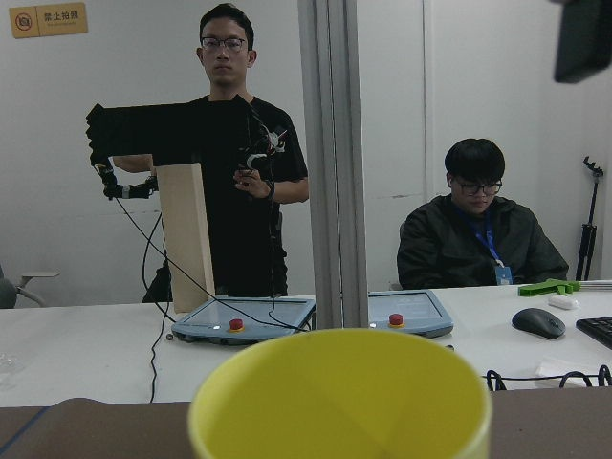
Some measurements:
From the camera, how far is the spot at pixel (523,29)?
225.2 cm.

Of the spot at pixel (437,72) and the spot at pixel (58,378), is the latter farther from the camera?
Nope.

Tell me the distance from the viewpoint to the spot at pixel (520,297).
113.7 cm.

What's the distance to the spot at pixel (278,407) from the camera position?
14.5 cm.

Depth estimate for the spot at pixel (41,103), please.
236.8 cm.

